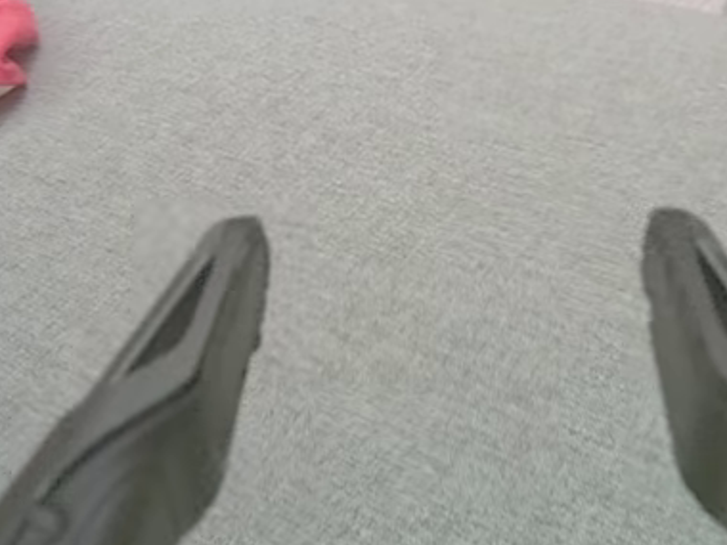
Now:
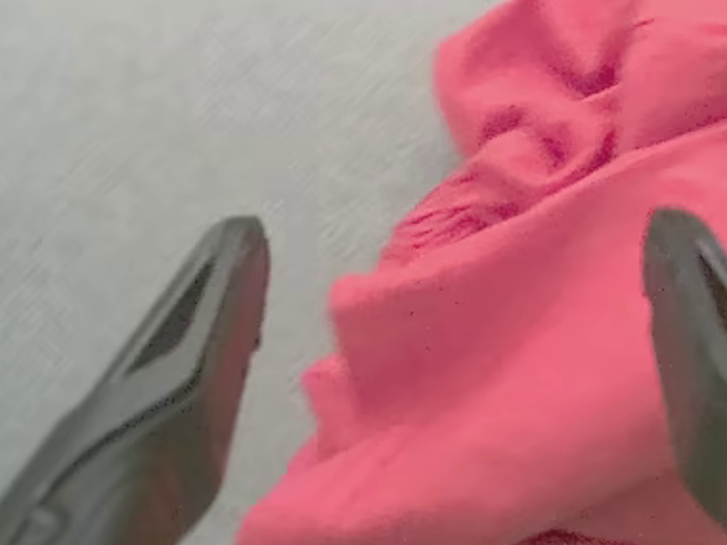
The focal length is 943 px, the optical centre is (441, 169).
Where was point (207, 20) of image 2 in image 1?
[205, 113]
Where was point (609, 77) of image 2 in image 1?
hidden
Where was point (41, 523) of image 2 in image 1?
on the gripper
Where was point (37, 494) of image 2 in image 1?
on the gripper
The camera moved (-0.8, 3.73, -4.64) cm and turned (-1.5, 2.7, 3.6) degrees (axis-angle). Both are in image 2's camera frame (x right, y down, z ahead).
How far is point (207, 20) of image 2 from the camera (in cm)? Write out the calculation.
Same point in image 1: (205, 113)
Lens distortion: small
Corrected for the turn = (205, 113) rotated by (1.5, -2.7, -3.6) degrees = (153, 104)
Parallax in y = 104 - 20 = 84 px
Pixels from centre = 104 - 169 = -65 px
Depth = (focal length × move down - pixels from centre × move ahead) / parallax = (943 × 3.73 - (-65) × (-4.64)) / 84 = (3517.39 - 301.6) / 84 = 3215.79 / 84 = 38.3 cm
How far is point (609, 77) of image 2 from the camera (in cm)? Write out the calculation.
Same point in image 1: hidden, so can't triangulate
Estimated depth ≈ 22.8 cm
